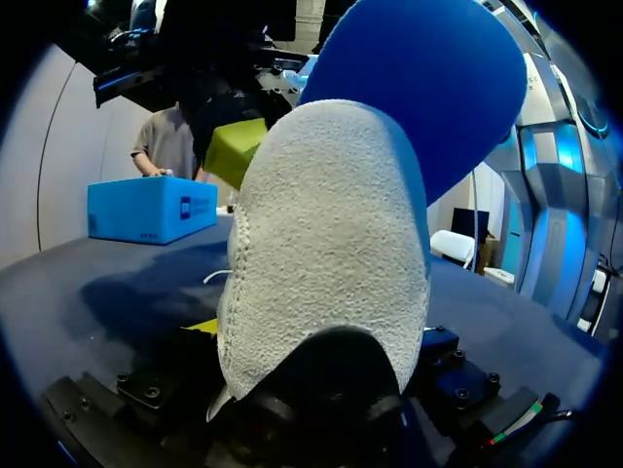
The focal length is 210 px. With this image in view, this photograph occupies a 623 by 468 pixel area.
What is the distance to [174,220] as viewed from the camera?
0.384 metres

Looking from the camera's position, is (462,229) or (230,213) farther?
(462,229)

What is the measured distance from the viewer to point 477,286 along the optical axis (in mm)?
259

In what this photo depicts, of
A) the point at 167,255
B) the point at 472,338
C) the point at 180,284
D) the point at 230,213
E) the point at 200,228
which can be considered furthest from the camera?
the point at 230,213

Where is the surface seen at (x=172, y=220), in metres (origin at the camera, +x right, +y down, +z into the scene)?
(-0.297, -0.039, 0.375)

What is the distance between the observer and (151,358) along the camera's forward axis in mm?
87

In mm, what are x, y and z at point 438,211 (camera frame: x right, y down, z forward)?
(1617, -350, 2213)

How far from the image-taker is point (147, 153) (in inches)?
29.12

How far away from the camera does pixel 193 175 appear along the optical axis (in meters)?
0.912

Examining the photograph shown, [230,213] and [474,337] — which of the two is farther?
[230,213]

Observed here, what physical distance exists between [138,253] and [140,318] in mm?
232

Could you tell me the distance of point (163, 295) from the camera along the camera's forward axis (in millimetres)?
170

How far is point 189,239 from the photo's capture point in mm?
424

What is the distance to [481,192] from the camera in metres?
2.086

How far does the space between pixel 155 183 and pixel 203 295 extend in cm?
28.9

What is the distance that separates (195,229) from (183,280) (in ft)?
1.119

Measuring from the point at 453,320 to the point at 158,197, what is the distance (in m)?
0.509

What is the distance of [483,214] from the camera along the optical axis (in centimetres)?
170.4

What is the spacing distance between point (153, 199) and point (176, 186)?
6.7 cm

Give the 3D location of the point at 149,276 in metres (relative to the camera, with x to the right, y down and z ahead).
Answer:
(-0.208, 0.049, 0.205)

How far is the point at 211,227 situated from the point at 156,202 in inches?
10.97

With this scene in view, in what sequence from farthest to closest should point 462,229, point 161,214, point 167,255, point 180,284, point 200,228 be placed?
1. point 462,229
2. point 200,228
3. point 161,214
4. point 167,255
5. point 180,284
